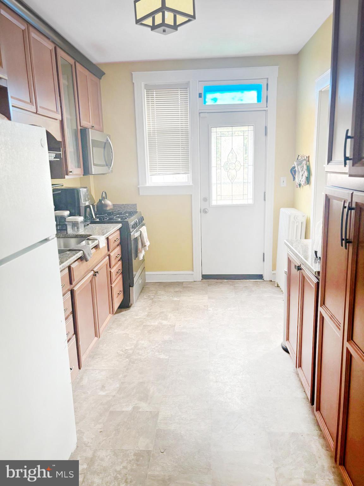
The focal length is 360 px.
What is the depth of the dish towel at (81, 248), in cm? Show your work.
Edge pixels: (69, 248), (88, 260)
Actual size ≈ 15.6 cm
Size in pixels = √((88 - 69)² + (260 - 248)²) = 22 px
Depth = focal length · actual size / size in pixels = 360 · 15.6 / 22 = 255.3 cm
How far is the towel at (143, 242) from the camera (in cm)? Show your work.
Edge pixels: (143, 225), (143, 258)
Actual size ≈ 36.5 cm
Size in pixels = 258 - 225 = 33 px
Depth = focal length · actual size / size in pixels = 360 · 36.5 / 33 = 398.2 cm
